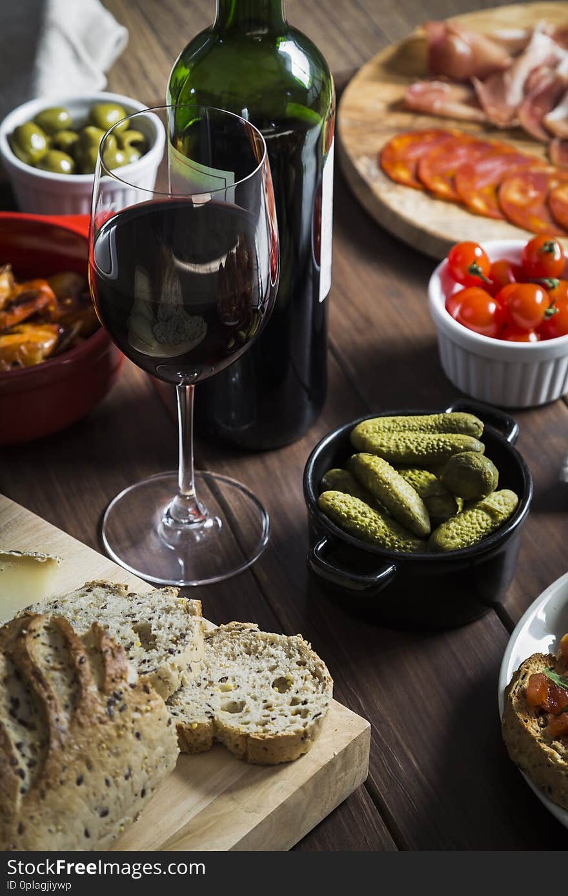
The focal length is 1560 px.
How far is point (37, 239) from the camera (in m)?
0.864
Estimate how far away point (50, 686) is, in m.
0.595
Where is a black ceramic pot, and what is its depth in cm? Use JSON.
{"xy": [420, 574], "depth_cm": 67.9}
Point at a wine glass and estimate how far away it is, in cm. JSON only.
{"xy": [182, 316], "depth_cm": 64.2}
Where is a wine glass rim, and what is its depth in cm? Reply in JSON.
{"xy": [170, 107], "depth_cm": 68.4}
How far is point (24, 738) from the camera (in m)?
0.587
